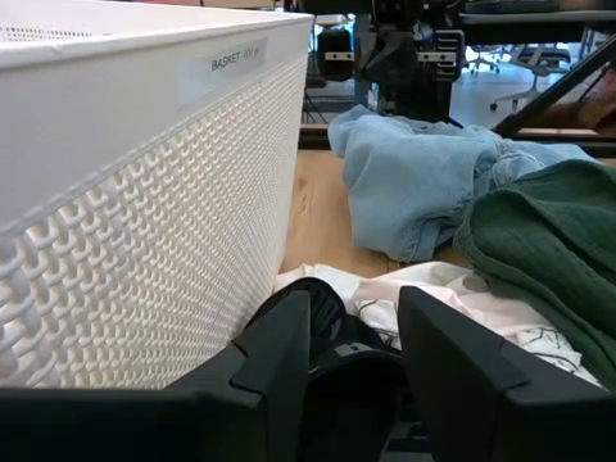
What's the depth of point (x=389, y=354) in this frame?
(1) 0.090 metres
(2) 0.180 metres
2
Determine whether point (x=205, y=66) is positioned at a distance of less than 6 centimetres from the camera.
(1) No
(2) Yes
1
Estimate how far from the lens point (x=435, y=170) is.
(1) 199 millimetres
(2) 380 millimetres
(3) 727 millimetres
2
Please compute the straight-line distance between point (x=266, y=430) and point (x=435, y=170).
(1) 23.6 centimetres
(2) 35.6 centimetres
2
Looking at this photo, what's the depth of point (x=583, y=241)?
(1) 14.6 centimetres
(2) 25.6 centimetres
2
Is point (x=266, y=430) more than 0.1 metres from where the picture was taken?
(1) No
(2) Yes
1
